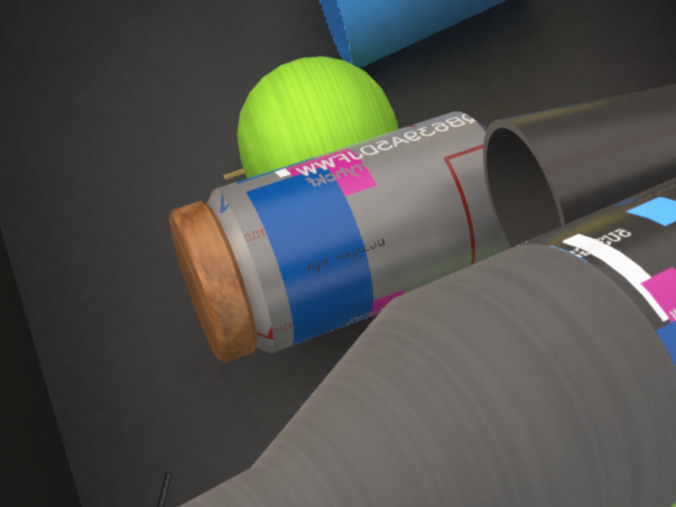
Of the spot at (413,279) and the cup seen at (614,149), the one farther from the camera is the spot at (413,279).
The distance separating the cup seen at (614,149) and the jar seen at (335,236) is roughly 0.104m.
The jar seen at (335,236) has a depth from the camera of 0.362m.
